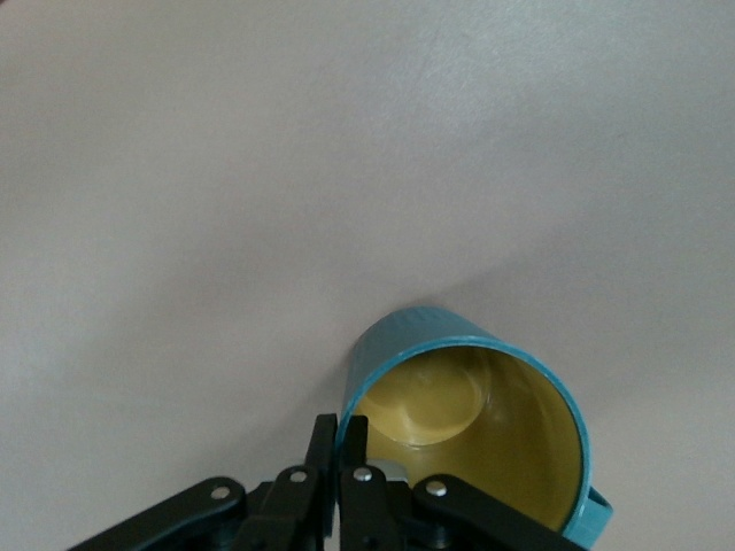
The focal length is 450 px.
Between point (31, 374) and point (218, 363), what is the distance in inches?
4.20

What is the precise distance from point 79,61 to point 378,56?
151 mm

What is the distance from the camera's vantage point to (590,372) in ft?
0.789

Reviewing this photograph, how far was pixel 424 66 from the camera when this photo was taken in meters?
0.219

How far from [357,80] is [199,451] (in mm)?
220

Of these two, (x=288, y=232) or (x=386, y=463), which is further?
(x=288, y=232)

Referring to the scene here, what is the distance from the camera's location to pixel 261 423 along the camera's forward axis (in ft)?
0.814

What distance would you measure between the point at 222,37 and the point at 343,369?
0.594 feet

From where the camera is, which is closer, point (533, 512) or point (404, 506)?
point (404, 506)

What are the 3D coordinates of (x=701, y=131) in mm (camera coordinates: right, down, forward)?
(166, -73, 221)

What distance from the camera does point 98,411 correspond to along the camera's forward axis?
24.9cm

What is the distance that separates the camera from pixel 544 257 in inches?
9.13

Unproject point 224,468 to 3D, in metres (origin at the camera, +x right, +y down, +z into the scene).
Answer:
(-0.083, 0.110, 0.253)

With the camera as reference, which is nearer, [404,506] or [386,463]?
[404,506]

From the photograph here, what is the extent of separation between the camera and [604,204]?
0.227m

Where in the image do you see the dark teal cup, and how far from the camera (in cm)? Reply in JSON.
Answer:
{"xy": [459, 402], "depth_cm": 22.2}

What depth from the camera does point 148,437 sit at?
9.87 inches

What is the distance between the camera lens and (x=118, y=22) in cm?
21.9
